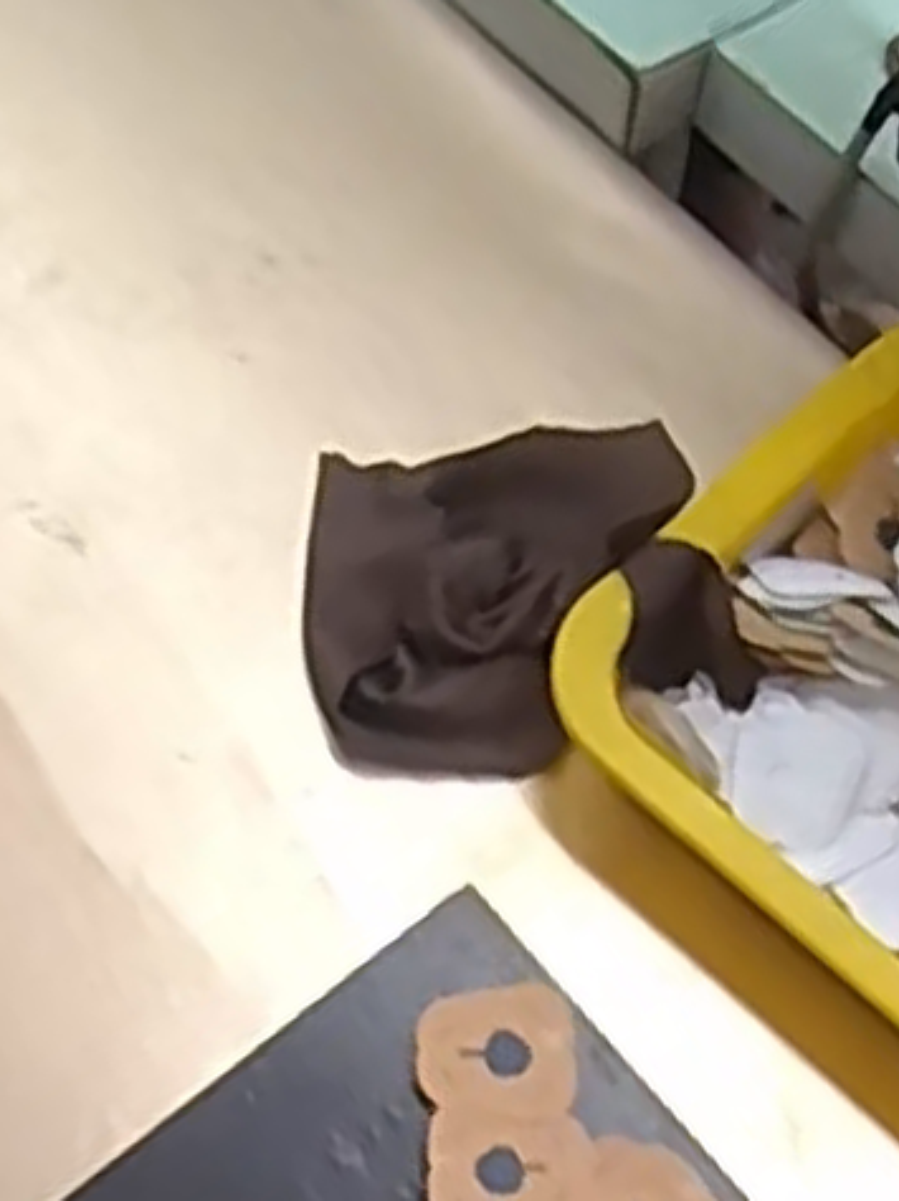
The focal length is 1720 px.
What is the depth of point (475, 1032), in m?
0.41
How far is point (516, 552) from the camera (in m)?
0.47
